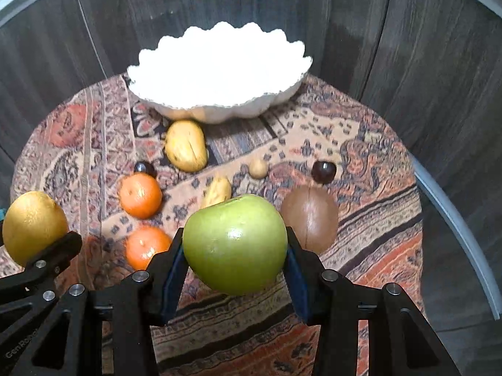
Prompt: Could you tell me the width of the green apple @ [234, 243]? I need it in centimetres. Digits only.
Response: 4.4

Prompt: Can you tell me whether the small tan fruit @ [258, 168] or the kiwi @ [310, 219] is closer to the camera?
Response: kiwi

Prompt: What distance separates the green apple @ [234, 243] from the camera? I need it in centimetres. Digits only.
Response: 8.2

